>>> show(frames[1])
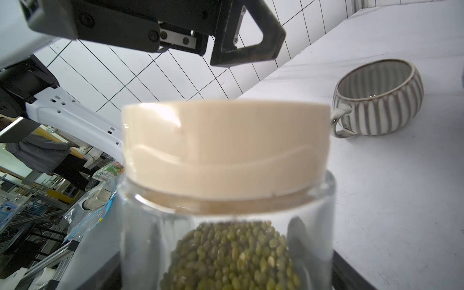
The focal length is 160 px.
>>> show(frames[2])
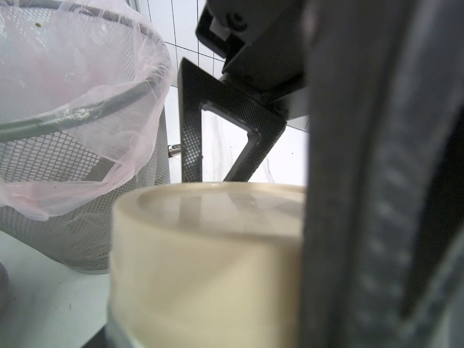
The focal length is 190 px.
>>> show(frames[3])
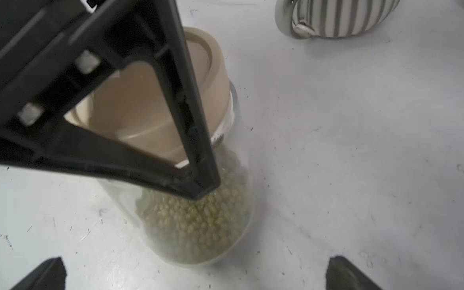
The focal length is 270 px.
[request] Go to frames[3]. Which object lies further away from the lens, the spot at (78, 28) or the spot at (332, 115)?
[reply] the spot at (332, 115)
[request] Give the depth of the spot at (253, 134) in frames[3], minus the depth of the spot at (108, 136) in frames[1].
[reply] -11.3 cm
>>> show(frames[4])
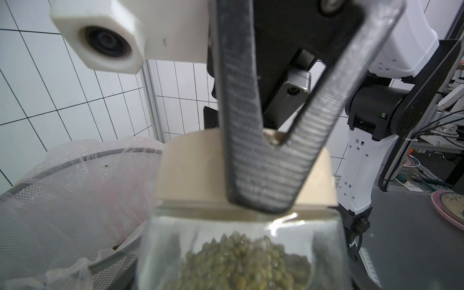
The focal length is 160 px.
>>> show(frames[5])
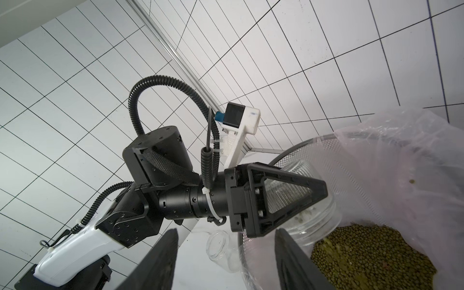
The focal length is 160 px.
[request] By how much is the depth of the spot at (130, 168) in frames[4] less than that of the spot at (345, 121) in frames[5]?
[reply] 12.8 cm
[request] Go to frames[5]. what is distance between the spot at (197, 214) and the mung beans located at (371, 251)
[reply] 32.5 cm
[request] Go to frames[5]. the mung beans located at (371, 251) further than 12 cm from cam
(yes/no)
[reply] yes
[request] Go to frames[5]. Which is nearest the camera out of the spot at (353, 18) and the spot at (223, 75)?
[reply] the spot at (353, 18)
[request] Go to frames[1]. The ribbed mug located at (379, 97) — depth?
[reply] 21.2 cm
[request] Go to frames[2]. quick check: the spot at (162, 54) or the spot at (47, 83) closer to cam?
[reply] the spot at (162, 54)
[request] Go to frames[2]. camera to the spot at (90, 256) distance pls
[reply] 27.1 cm
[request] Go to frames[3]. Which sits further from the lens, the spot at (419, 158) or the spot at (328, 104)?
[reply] the spot at (328, 104)
